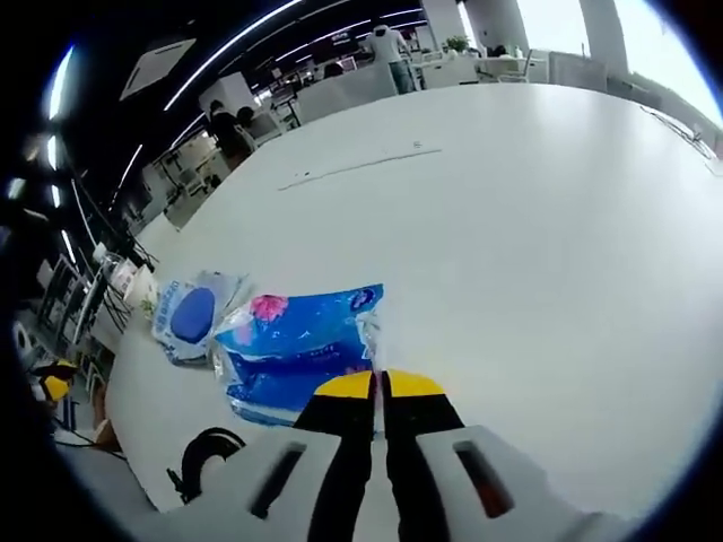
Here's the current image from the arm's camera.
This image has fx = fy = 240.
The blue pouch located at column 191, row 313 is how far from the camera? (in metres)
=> 0.234 m or so.
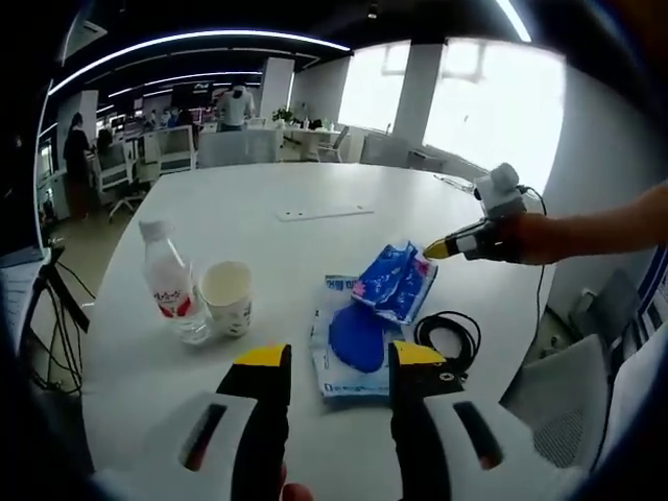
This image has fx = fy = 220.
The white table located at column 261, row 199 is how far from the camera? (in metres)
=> 0.619 m or so.
